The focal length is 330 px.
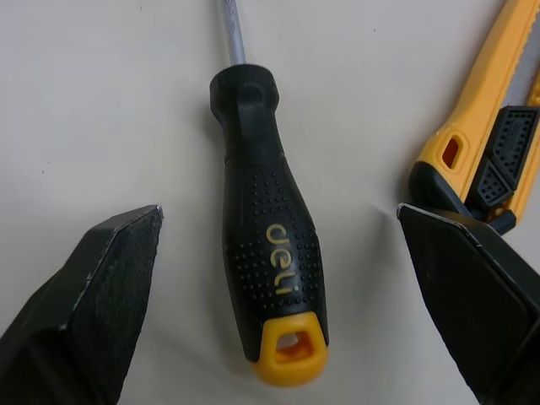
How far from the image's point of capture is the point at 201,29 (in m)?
0.113

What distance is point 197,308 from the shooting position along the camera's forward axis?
9.4cm

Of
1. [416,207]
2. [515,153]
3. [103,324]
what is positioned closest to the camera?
[103,324]

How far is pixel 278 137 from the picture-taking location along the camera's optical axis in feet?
0.309

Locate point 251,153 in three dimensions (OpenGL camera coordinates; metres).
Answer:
(-0.005, 0.013, -0.089)

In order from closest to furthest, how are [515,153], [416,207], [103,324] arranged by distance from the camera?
[103,324] → [416,207] → [515,153]

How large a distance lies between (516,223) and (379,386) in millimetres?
71

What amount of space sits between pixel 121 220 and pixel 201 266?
0.029m

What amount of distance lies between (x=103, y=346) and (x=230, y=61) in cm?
9.1

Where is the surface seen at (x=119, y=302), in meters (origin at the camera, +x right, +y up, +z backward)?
(-0.031, -0.021, -0.068)

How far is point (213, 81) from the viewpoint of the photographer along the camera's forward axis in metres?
0.097

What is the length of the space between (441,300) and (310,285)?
31 millimetres

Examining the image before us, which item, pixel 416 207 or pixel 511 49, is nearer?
pixel 416 207

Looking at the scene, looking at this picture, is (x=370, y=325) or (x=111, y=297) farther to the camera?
(x=370, y=325)

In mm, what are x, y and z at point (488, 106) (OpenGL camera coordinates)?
(77, 33, -115)

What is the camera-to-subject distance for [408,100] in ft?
0.400

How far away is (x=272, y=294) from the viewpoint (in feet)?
0.254

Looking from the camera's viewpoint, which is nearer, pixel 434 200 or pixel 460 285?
pixel 460 285

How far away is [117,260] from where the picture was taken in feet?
0.223

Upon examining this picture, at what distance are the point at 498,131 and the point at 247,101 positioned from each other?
0.291 feet

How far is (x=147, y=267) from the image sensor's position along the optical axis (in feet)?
0.273

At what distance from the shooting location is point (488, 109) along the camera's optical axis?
0.375ft

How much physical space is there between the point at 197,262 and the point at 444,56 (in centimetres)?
12.2
